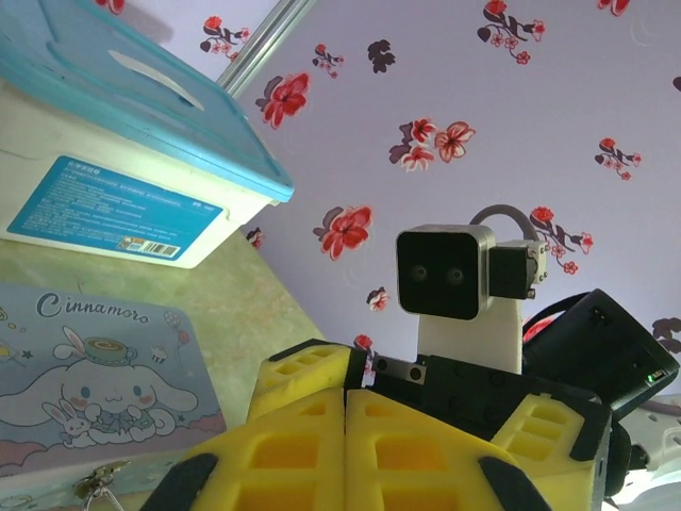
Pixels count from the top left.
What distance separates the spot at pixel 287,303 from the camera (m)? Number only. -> 0.711
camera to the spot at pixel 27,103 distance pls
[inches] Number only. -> 11.5
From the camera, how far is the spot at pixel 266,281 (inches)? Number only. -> 27.9
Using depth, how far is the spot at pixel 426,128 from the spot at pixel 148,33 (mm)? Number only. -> 460
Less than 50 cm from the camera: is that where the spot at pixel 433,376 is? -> yes
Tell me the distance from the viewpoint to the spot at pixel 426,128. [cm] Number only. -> 71.7
